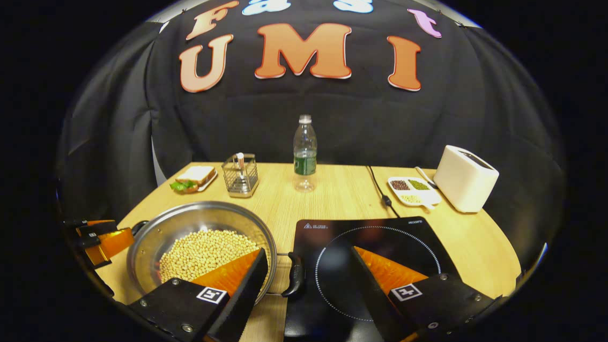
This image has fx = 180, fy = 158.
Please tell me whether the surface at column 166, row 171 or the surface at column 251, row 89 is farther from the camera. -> the surface at column 166, row 171
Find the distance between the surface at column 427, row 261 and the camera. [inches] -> I'd estimate 8.0 inches.
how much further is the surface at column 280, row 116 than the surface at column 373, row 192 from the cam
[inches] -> About 5.1 inches further away.
